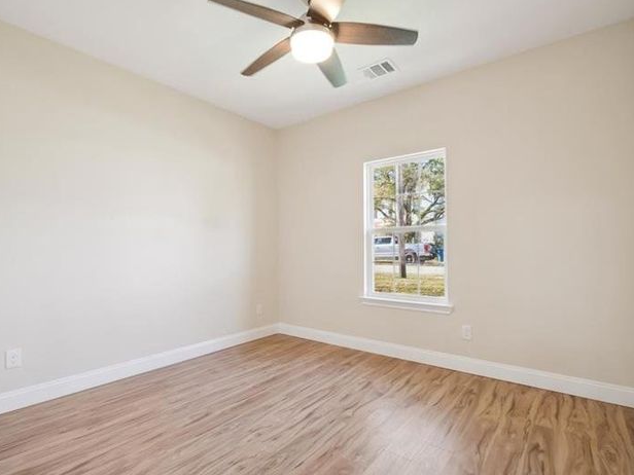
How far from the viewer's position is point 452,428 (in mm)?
2149

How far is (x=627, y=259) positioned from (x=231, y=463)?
290 centimetres

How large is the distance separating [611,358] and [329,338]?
2.51 meters

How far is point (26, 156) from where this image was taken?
96.6 inches

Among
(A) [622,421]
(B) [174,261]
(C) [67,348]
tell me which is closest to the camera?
(A) [622,421]

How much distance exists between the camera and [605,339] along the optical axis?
2.52 metres

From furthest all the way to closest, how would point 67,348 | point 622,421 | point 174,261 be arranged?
point 174,261
point 67,348
point 622,421

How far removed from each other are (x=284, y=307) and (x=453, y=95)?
3094 mm

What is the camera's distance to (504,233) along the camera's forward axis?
9.63 feet

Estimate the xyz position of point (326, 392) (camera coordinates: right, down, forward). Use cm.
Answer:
(7, 122, 268)

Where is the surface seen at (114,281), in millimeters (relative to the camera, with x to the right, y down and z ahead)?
(-1777, 386, 2937)

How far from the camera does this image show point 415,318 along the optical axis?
11.2 ft

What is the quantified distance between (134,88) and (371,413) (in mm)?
3372

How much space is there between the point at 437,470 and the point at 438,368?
4.96ft

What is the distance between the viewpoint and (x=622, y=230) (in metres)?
2.48

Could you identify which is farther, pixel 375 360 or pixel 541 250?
pixel 375 360

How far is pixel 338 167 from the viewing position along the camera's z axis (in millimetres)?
4018

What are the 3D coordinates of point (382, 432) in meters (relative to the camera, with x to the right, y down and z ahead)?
(0.40, 1.20, 2.10)

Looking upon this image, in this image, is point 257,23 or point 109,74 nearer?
point 257,23

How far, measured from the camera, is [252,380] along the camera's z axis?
2903 millimetres

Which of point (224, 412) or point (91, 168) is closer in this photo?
point (224, 412)

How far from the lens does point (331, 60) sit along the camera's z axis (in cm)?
230

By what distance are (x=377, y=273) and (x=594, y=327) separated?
1859mm
